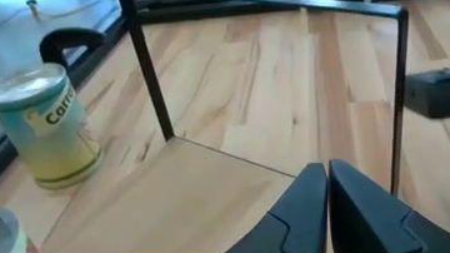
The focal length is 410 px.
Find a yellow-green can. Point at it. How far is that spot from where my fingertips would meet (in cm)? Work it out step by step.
Where the fingertips would meet: at (324, 179), depth ~ 11.0 cm
Yellow-green can: at (30, 98), depth ~ 33.9 cm
Forward = object depth - fingertip depth = 33.9 - 11.0 = 22.9 cm
Right of the fingertips ~ -22.6 cm
Down from the fingertips ~ -2.7 cm
Straight-line distance = sqrt(forward**2 + right**2 + down**2) = sqrt(22.9**2 + (-22.6)**2 + (-2.7)**2) = 32.3 cm
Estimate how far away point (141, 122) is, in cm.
46.4
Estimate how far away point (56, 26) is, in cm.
314.2
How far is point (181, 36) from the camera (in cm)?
66.1
